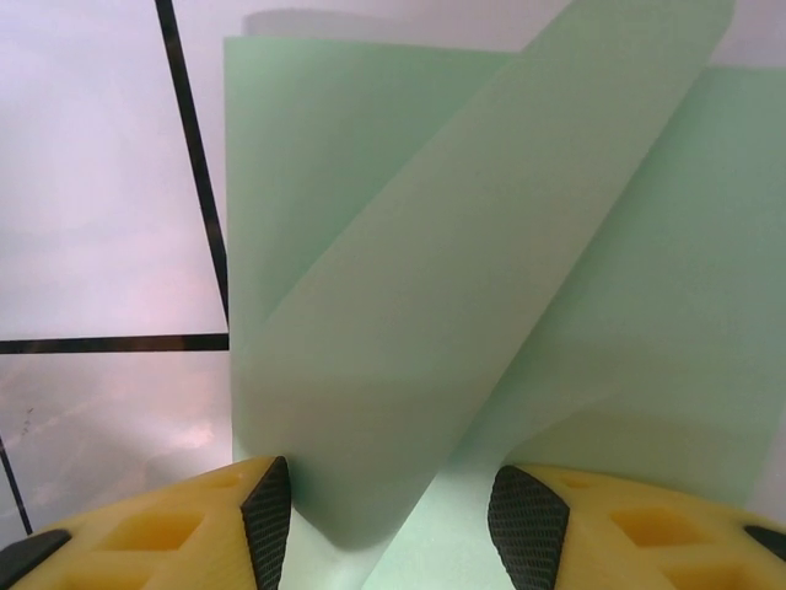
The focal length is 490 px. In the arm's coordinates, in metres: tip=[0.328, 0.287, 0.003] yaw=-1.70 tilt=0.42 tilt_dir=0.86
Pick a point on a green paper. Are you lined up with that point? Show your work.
Green paper: pixel (647, 375)
Spot straight below the gripper: (403, 479)
Offset right in the picture ≈ 0.040 m
Offset up in the picture ≈ 0.028 m
Picture right, in the arm's axes = (cos(yaw), sin(yaw)) = (cos(-1.70), sin(-1.70)) = (-0.129, -0.992)
Picture up, in the arm's axes = (-sin(yaw), cos(yaw)) = (0.992, -0.129)
Move = offset right × picture right + offset up × picture up = 0.040 × (-0.129, -0.992) + 0.028 × (0.992, -0.129) = (0.023, -0.043) m
Target = tip + move = (0.328, 0.287) + (0.023, -0.043) = (0.351, 0.244) m
Distance to move = √(0.023² + (-0.043)²) = 0.049 m
Lined up (within 0.02 m)? 0.049 ≥ 0.02, so no
